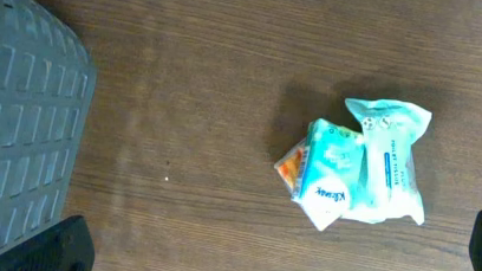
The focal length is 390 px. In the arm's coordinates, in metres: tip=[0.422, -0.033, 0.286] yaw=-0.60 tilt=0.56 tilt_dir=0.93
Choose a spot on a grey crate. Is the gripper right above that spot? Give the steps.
Grey crate: pixel (1, 72)
Where the gripper would land: (275, 164)
Offset right in the picture ≈ -0.167 m
Offset up in the picture ≈ 0.062 m
Picture right, in the arm's axes = (cos(yaw), sin(yaw)) = (cos(-0.60), sin(-0.60)) = (0.825, -0.565)
Picture up, in the arm's axes = (-sin(yaw), cos(yaw)) = (0.565, 0.825)
Move = offset right · picture right + offset up · picture up = -0.167 · (0.825, -0.565) + 0.062 · (0.565, 0.825) = (-0.103, 0.146) m
New position = tip + move = (0.422, -0.033) + (-0.103, 0.146) = (0.319, 0.113) m
Distance to move = √((-0.103)² + 0.146²) = 0.179 m
Lined up (within 0.02 m)? 0.179 ≥ 0.02, so no
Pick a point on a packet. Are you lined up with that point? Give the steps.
Packet: pixel (395, 121)
Where the gripper would land: (275, 164)
Offset right in the picture ≈ 0.108 m
Offset up in the picture ≈ 0.041 m
Picture right, in the arm's axes = (cos(yaw), sin(yaw)) = (cos(-0.60), sin(-0.60)) = (0.825, -0.565)
Picture up, in the arm's axes = (-sin(yaw), cos(yaw)) = (0.565, 0.825)
Move = offset right · picture right + offset up · picture up = 0.108 · (0.825, -0.565) + 0.041 · (0.565, 0.825) = (0.112, -0.027) m
New position = tip + move = (0.422, -0.033) + (0.112, -0.027) = (0.534, -0.060) m
Distance to move = √(0.112² + (-0.027)²) = 0.115 m
Lined up (within 0.02 m)? 0.115 ≥ 0.02, so no
